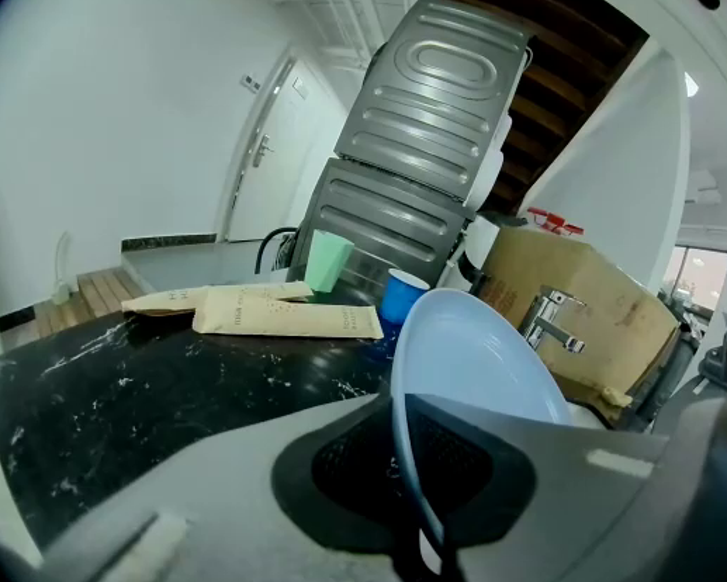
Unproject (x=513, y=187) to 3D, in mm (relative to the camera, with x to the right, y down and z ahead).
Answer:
(1464, -1045, 1670)

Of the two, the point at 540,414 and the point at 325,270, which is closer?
the point at 540,414

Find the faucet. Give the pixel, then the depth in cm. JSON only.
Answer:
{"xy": [547, 317], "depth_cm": 30.9}

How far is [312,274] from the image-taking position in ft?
1.139

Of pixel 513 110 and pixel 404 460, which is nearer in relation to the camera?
pixel 404 460

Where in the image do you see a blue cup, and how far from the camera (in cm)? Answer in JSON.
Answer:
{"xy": [405, 298], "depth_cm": 33.0}

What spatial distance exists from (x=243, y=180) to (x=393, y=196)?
6.387 feet

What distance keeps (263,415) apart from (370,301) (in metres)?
0.294

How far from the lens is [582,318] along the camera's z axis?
13.03 inches

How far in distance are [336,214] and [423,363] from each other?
639 mm

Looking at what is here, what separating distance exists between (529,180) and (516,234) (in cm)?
151.7

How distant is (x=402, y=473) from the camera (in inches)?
3.23

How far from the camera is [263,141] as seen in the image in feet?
5.844

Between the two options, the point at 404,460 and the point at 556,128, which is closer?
the point at 404,460

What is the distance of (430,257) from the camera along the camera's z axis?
642 mm

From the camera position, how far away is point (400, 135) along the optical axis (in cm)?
56.9

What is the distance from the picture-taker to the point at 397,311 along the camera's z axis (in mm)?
341

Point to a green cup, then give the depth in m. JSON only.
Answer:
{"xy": [328, 260], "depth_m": 0.334}

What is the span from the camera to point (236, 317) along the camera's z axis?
7.34 inches

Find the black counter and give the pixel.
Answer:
(151, 387)

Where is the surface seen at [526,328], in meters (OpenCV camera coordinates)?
(0.312, 0.073, 0.336)
